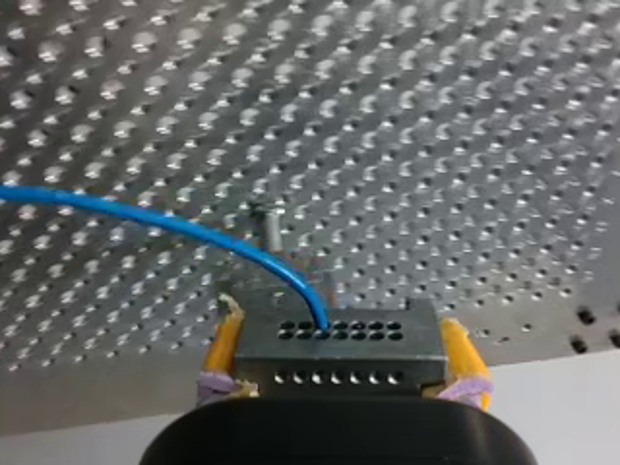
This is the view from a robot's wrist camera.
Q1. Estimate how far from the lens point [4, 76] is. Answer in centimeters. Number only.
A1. 26.7

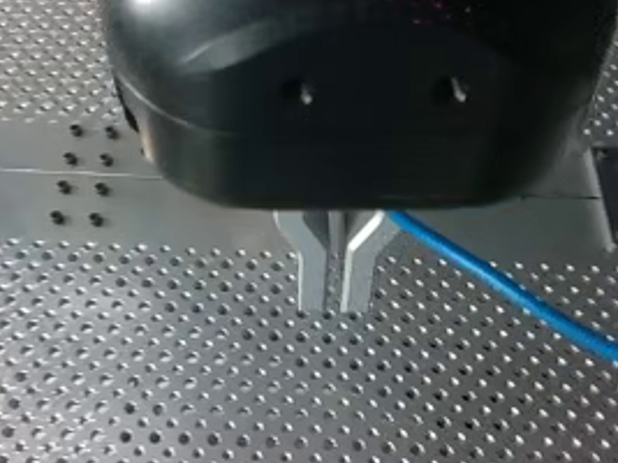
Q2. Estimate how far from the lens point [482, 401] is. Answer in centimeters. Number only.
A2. 50.3

